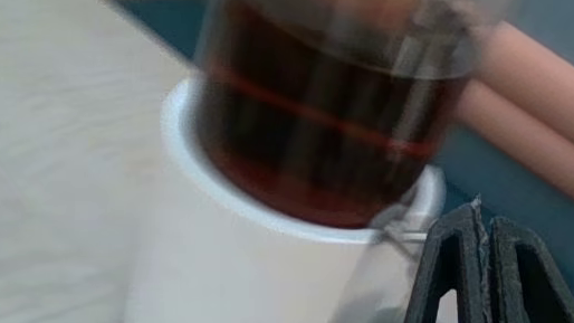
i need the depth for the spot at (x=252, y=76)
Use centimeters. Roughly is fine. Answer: 47cm
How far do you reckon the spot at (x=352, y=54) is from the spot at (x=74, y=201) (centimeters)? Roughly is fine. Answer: 46cm
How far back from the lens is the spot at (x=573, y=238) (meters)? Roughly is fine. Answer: 1.44m
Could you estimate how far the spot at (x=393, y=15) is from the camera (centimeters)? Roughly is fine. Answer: 43cm
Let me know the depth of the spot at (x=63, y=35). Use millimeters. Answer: 1073mm
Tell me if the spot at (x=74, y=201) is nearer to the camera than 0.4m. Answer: nope
